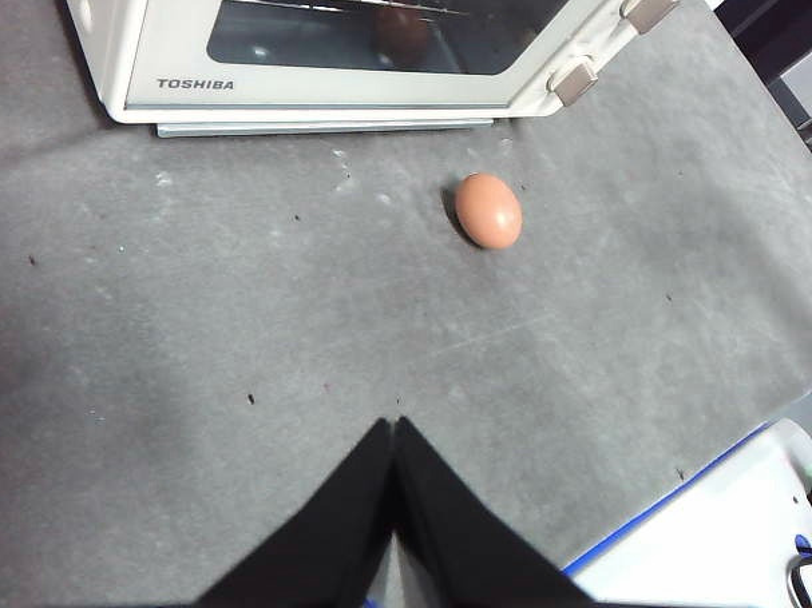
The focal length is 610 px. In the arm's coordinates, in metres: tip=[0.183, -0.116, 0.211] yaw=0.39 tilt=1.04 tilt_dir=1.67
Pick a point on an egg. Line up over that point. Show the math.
Egg: pixel (488, 214)
Spot straight below the gripper: (202, 587)
Gap right in the image ~ 0.154 m
Gap up in the image ~ 0.248 m
Image right, in the arm's axes = (cos(yaw), sin(yaw)) = (cos(0.39), sin(0.39)) = (0.925, 0.380)
Image up, in the arm's axes = (-sin(yaw), cos(yaw)) = (-0.380, 0.925)
Move = gap right * image right + gap up * image up = 0.154 * (0.925, 0.380) + 0.248 * (-0.380, 0.925) = (0.048, 0.288) m
Target = tip + move = (0.183, -0.116) + (0.048, 0.288) = (0.231, 0.172) m
Length of the move = sqrt(0.048**2 + 0.288**2) = 0.292 m
Lined up to begin with (within 0.02 m)? 0.292 >= 0.02, so no
